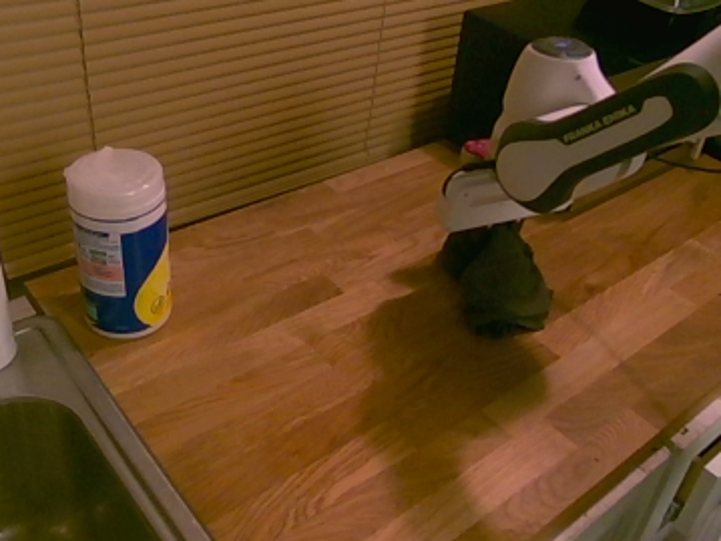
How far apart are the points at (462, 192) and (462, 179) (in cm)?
1.5
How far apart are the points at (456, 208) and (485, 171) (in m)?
0.055
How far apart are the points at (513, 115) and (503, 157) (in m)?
0.104
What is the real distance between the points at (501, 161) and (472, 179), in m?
0.139
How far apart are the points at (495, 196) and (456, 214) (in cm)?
5.4
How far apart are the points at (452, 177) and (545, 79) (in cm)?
16.4
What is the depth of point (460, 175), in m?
0.962
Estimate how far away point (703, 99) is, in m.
0.669
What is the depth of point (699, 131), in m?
0.689
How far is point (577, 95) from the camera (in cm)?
86.7
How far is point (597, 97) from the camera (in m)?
0.855
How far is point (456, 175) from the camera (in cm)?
96.7
